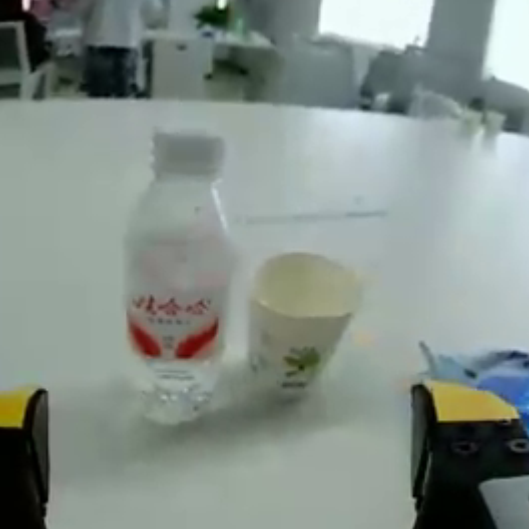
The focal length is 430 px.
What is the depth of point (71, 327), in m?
0.306
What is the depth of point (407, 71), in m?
2.208
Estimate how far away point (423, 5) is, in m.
2.912
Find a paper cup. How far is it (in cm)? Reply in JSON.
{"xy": [301, 319], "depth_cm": 22.4}
